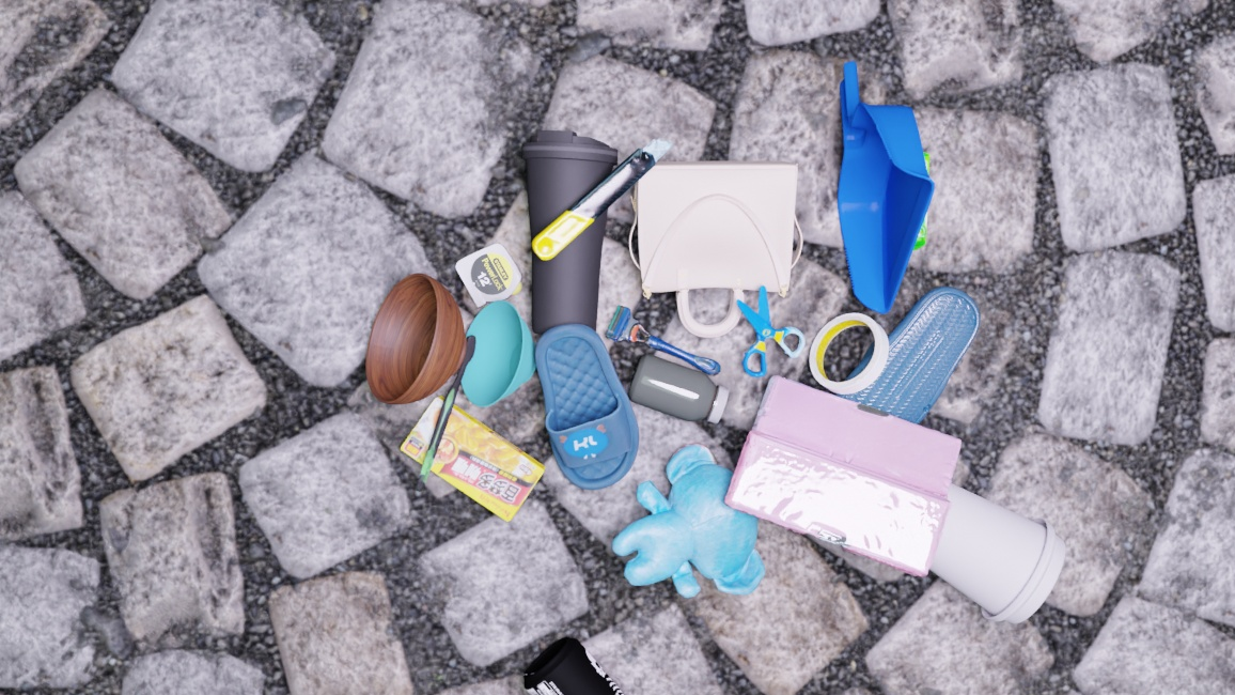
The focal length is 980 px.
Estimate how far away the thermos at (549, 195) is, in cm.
109.4
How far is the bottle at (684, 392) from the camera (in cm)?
112.8
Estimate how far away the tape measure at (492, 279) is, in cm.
112.9
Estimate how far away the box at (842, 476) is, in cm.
107.7
